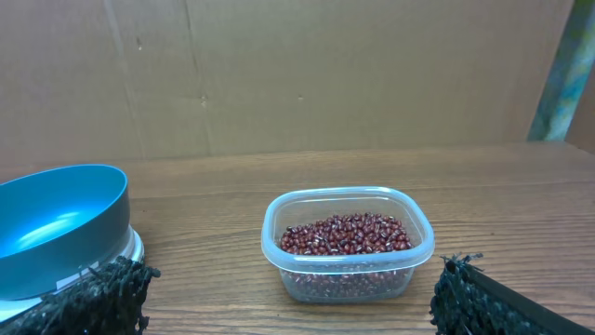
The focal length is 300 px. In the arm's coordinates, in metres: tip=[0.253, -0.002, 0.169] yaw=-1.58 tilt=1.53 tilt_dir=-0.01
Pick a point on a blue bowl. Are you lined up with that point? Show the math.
Blue bowl: pixel (57, 226)
Going straight down, the gripper lands: below the image
Offset right in the image ≈ -0.293 m
Offset up in the image ≈ 0.215 m
Image right, in the arm's axes = (cos(yaw), sin(yaw)) = (cos(-1.58), sin(-1.58)) = (-0.009, -1.000)
Image up, in the arm's axes = (-sin(yaw), cos(yaw)) = (1.000, -0.009)
Move = offset right · image right + offset up · image up = -0.293 · (-0.009, -1.000) + 0.215 · (1.000, -0.009) = (0.218, 0.291) m
Goal = tip + move = (0.253, -0.002) + (0.218, 0.291) = (0.471, 0.289) m
Length of the move = √(0.218² + 0.291²) = 0.364 m
Lined up (within 0.02 m)? 0.364 ≥ 0.02, so no
